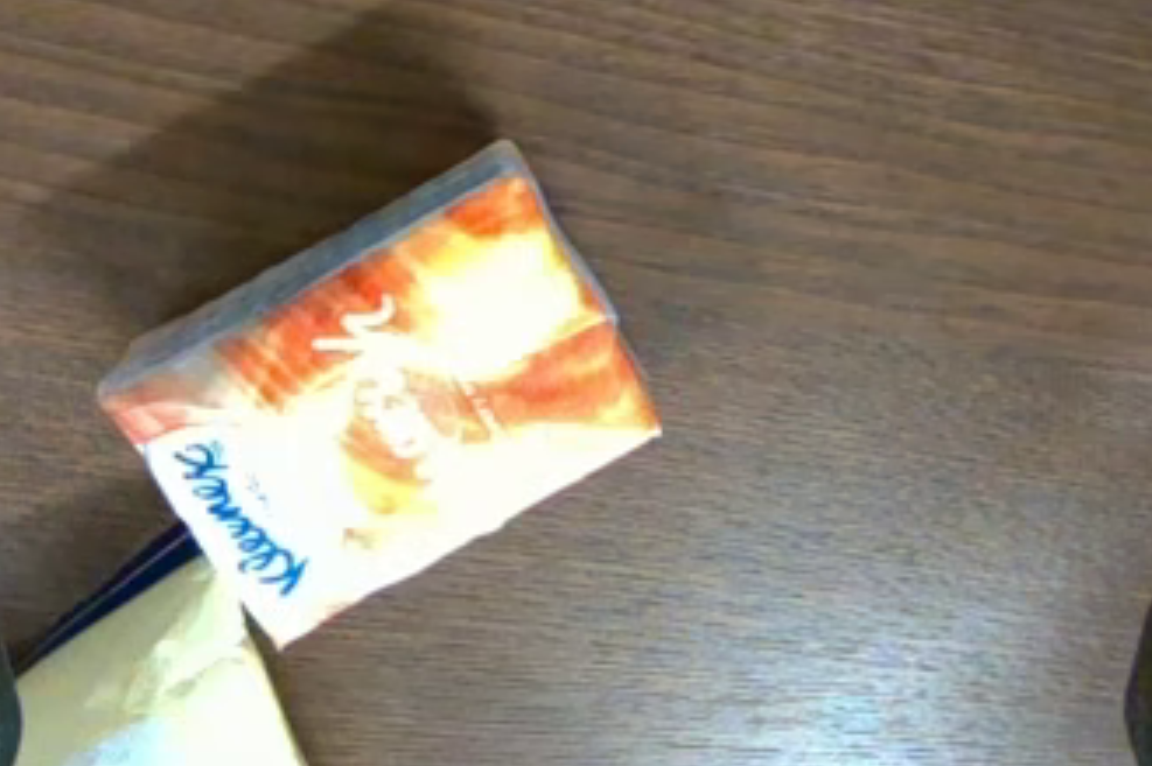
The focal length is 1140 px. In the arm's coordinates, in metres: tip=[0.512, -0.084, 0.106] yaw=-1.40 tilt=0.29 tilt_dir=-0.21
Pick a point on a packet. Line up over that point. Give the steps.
Packet: pixel (393, 389)
Going straight down, the gripper lands at: (514, 382)
Offset right in the image ~ -0.018 m
Offset up in the image ~ 0.000 m
Image right, in the arm's axes = (cos(yaw), sin(yaw)) = (cos(-1.40), sin(-1.40)) = (0.170, -0.985)
Image up, in the arm's axes = (-sin(yaw), cos(yaw)) = (0.985, 0.170)
Move = offset right * image right + offset up * image up = -0.018 * (0.170, -0.985) + 0.000 * (0.985, 0.170) = (-0.003, 0.018) m
Target = tip + move = (0.512, -0.084) + (-0.003, 0.018) = (0.509, -0.066) m
Length of the move = sqrt((-0.003)**2 + 0.018**2) = 0.018 m
Already lined up (within 0.02 m)? 0.018 < 0.02, so yes
